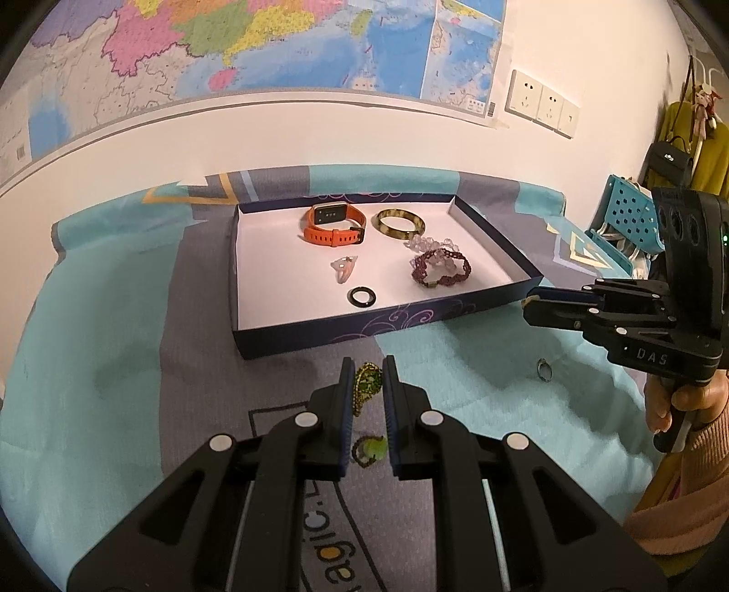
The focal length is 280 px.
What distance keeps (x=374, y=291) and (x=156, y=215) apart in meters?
0.315

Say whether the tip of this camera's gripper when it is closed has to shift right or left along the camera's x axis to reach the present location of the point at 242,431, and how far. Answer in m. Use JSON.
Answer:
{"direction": "left", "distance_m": 0.076}

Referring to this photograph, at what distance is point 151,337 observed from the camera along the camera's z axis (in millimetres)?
177

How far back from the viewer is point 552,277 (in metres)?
0.318

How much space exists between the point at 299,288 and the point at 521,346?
0.207 meters

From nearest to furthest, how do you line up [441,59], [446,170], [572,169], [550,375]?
[550,375]
[441,59]
[446,170]
[572,169]

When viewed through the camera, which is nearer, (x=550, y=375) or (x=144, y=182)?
(x=550, y=375)

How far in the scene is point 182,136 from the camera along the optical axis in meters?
0.264

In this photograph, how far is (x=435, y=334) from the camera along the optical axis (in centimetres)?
22.5

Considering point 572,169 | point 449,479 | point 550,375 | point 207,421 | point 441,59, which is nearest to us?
point 449,479

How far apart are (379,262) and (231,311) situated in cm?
15.6

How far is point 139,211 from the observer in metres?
0.278

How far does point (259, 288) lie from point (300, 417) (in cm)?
17.4

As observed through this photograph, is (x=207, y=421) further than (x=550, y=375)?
No

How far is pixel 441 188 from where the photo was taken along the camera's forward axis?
1.428 feet

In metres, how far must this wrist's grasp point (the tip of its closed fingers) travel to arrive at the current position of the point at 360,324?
0.069

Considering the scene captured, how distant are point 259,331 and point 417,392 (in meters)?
0.114

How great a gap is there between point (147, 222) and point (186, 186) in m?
0.077

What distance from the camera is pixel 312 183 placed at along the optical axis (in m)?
0.360

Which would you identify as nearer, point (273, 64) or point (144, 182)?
point (273, 64)

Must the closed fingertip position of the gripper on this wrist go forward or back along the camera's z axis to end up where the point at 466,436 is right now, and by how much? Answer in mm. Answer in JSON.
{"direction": "back", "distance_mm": 61}

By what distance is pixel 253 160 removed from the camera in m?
0.328

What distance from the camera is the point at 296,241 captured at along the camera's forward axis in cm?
28.9

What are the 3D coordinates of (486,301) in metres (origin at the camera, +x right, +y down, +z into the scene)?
(0.111, 0.007, 0.242)

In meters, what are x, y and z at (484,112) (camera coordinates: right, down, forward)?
(0.204, -0.314, 0.379)

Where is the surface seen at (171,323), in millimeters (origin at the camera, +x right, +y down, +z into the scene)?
(-162, 25, 191)

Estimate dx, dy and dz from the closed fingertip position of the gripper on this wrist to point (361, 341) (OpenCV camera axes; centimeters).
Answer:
(-0.3, 0.2, 8.0)
